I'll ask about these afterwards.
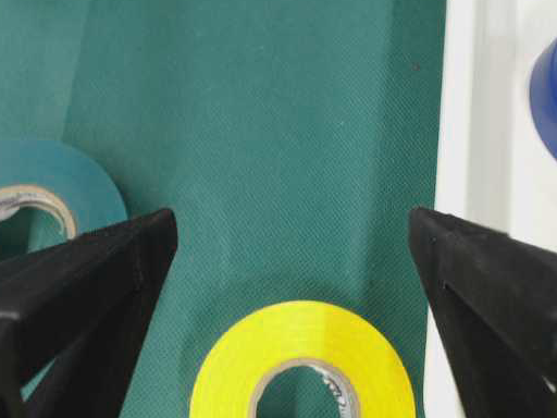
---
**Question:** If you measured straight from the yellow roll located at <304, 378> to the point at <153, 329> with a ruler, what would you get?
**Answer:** 55 millimetres

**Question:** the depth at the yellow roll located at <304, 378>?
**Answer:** 248 millimetres

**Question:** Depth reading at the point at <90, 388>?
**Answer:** 121 millimetres

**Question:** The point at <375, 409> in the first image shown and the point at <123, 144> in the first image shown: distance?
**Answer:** 130 millimetres

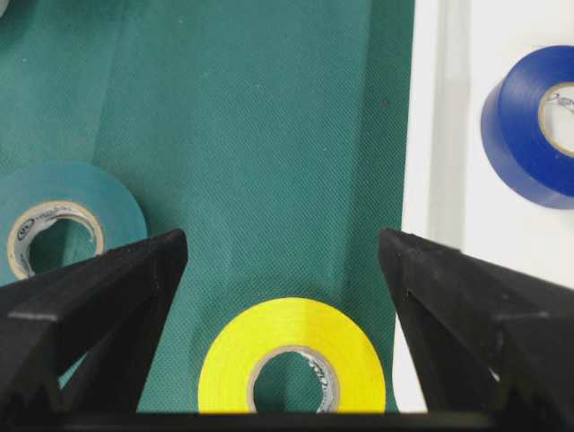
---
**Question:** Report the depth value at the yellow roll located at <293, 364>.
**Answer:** 246 millimetres

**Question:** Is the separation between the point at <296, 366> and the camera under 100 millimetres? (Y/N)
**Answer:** N

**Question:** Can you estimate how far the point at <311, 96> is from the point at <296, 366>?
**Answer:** 123 millimetres

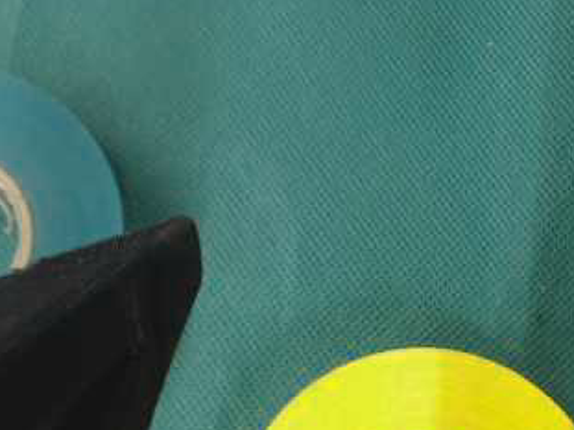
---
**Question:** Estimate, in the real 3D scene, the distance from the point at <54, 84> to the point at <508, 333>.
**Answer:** 110 millimetres

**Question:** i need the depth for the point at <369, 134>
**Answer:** 259 millimetres

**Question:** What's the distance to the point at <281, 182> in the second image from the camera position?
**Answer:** 263 millimetres

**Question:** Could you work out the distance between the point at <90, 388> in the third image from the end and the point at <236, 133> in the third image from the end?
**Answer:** 157 millimetres

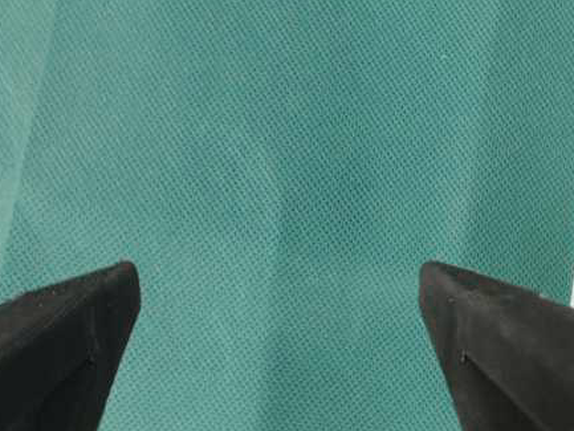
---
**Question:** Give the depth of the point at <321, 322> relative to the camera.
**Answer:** 224 millimetres

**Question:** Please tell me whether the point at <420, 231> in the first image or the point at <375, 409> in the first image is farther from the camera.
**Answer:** the point at <375, 409> in the first image

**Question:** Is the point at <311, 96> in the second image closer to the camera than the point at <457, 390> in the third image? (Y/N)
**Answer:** N

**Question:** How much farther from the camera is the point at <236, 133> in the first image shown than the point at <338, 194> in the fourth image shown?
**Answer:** 38 millimetres

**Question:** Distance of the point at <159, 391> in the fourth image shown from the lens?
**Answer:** 215 millimetres

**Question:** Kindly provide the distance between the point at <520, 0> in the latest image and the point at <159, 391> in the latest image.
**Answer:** 144 millimetres

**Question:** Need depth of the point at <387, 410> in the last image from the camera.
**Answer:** 224 millimetres

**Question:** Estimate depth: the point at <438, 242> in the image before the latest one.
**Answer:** 254 millimetres

